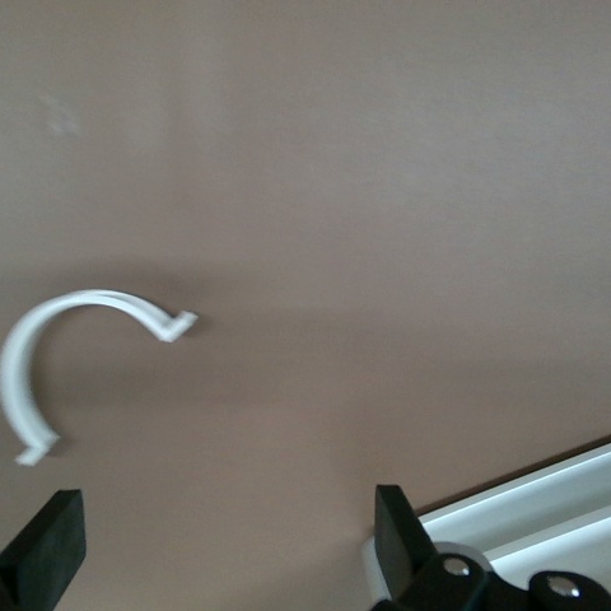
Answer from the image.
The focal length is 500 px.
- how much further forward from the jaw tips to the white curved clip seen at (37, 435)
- 26.0 centimeters.
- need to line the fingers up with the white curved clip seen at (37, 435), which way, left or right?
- Left.
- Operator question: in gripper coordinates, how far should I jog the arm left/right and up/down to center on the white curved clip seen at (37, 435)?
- 18.8 centimeters left / 7.0 centimeters down.
